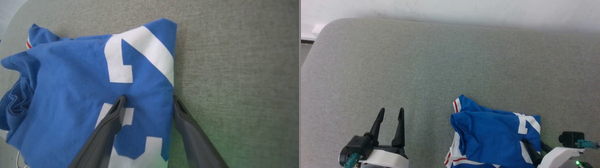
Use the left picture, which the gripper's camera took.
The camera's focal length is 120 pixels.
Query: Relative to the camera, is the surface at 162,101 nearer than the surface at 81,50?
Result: yes
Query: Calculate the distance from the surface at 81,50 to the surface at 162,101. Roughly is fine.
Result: 96 millimeters
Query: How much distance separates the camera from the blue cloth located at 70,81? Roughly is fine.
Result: 118 millimeters
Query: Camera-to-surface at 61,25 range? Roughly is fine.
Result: 185 millimeters
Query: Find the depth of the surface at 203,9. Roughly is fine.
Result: 106 millimeters
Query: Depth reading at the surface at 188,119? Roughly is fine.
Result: 77 millimeters
